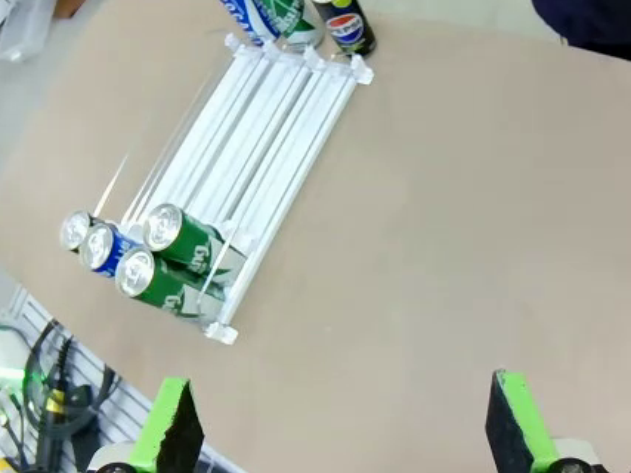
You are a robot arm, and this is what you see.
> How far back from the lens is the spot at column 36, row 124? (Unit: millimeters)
Approximately 966 millimeters.
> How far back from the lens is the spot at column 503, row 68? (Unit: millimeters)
Approximately 583 millimeters.
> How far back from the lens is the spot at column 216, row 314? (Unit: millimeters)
Approximately 603 millimeters.
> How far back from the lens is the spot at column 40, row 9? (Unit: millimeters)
Approximately 2805 millimeters.
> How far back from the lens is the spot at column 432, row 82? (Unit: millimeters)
Approximately 616 millimeters.
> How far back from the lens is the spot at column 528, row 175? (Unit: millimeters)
Approximately 530 millimeters.
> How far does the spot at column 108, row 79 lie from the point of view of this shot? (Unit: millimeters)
Approximately 901 millimeters.
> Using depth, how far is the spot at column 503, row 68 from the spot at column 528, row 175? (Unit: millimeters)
Approximately 144 millimeters.
